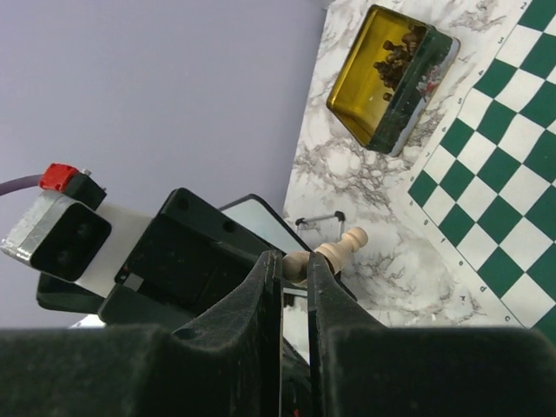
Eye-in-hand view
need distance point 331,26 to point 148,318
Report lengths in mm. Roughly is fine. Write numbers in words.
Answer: seven hundred fifty-six millimetres
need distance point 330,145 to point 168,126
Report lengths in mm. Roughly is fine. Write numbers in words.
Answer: three hundred thirty-eight millimetres
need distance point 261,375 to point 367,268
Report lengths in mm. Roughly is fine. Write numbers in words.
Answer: four hundred eighty-one millimetres
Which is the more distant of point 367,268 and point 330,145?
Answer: point 330,145
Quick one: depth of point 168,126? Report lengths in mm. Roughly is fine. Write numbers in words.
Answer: seven hundred ninety-six millimetres
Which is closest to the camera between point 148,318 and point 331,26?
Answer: point 148,318
